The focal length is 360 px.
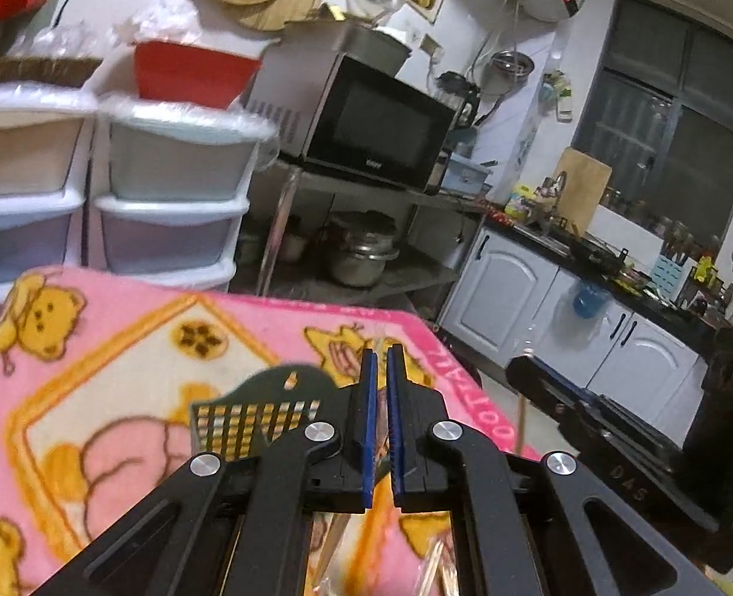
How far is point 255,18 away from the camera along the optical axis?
0.740 m

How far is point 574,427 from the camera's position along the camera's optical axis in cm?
14.5

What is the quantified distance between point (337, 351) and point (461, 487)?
0.548 m

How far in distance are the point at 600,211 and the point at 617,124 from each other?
2.145 feet

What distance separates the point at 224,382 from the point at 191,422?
21.3cm

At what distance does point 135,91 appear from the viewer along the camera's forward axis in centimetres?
64.6

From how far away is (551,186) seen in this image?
1.614 m

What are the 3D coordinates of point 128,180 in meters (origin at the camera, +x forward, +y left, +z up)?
(0.517, 0.421, 0.198)

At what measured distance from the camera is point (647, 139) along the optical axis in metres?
1.610

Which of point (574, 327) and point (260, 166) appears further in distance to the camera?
point (574, 327)

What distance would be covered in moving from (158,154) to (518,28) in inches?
81.06

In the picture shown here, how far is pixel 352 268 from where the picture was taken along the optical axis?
3.721 ft

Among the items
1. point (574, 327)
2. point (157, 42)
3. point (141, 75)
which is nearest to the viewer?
point (157, 42)

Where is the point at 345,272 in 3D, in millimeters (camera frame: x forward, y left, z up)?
(1146, 67, 81)

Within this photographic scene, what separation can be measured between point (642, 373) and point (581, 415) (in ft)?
5.358

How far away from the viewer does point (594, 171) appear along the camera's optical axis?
170.7 cm

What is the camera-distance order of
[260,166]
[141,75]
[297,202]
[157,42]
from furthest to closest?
[297,202]
[260,166]
[141,75]
[157,42]

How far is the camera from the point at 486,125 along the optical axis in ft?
5.902

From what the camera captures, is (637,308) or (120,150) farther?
(637,308)

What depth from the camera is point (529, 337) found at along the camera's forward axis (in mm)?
1617

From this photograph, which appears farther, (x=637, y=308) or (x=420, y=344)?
(x=637, y=308)

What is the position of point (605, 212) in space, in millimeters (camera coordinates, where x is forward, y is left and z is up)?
(1741, -1391, 476)

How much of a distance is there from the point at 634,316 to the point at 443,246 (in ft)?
3.320
